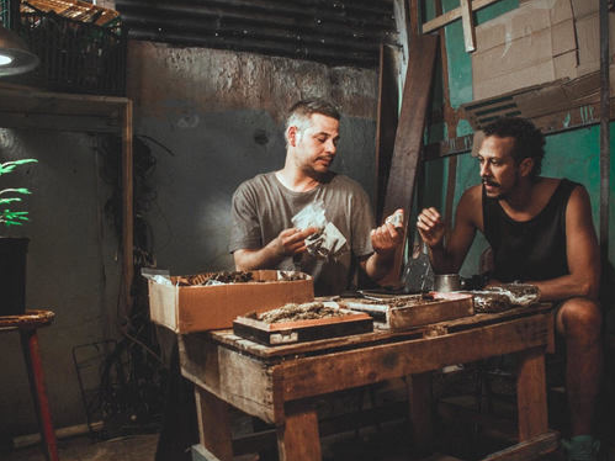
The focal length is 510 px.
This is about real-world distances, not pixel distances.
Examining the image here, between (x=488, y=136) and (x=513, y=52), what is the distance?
120 centimetres

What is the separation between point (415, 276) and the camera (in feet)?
12.5

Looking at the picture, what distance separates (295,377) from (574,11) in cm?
329

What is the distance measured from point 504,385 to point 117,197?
3.11m

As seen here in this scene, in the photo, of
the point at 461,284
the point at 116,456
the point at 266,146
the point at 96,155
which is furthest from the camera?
the point at 266,146

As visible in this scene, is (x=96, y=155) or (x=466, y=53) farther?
(x=466, y=53)

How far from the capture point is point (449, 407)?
2.66 metres

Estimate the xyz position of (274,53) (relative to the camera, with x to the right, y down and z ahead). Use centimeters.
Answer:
(-28, -147, 423)

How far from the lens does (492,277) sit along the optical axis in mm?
3123

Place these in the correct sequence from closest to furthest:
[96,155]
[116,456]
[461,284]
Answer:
[461,284] → [116,456] → [96,155]

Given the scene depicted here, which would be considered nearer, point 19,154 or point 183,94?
point 19,154

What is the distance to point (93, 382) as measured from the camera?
3472 mm

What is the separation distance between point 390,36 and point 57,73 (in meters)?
2.97

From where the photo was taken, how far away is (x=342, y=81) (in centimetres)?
448

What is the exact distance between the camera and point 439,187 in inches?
175

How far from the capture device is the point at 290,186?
10.4 ft

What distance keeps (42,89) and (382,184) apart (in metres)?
2.67

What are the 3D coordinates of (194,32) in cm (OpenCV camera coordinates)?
(-89, -154, 397)

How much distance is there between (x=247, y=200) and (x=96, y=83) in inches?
49.5

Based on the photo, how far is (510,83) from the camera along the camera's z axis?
3.85m

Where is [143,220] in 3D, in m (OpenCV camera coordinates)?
(-1.20, -0.08, 3.68)

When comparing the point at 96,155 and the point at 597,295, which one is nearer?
the point at 597,295

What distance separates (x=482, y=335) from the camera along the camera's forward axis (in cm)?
190
